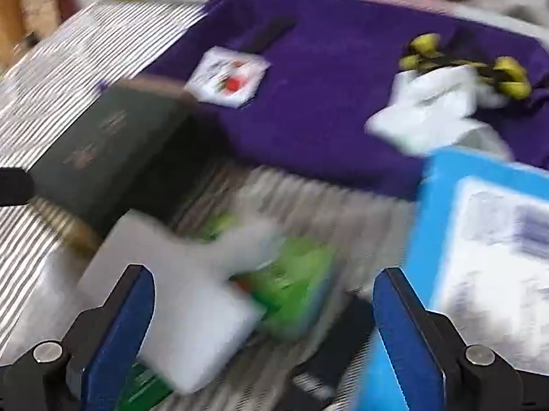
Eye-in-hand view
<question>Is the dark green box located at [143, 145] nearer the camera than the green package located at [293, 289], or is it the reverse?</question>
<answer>green package</answer>
